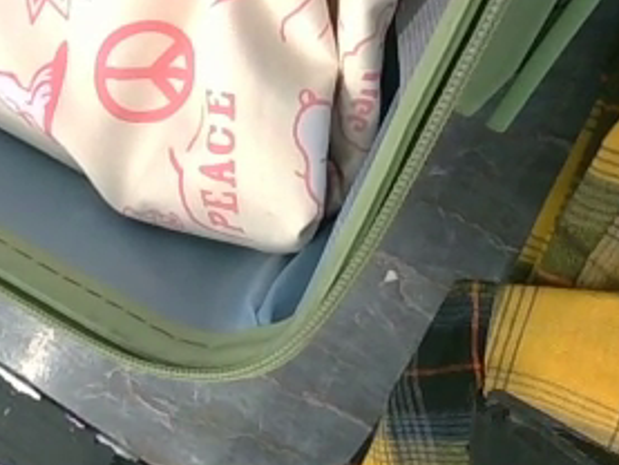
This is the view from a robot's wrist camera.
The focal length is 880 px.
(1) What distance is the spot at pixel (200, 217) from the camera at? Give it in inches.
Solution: Looking through the camera, the spot at pixel (200, 217) is about 10.4 inches away.
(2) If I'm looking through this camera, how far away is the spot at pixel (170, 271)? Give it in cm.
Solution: The spot at pixel (170, 271) sits 26.8 centimeters from the camera.
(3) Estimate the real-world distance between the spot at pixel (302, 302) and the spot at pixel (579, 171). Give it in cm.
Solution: The vector from the spot at pixel (302, 302) to the spot at pixel (579, 171) has a length of 10.5 centimeters.
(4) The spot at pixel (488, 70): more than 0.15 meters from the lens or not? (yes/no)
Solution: Yes.
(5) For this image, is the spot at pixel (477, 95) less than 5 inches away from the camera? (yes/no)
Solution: No.
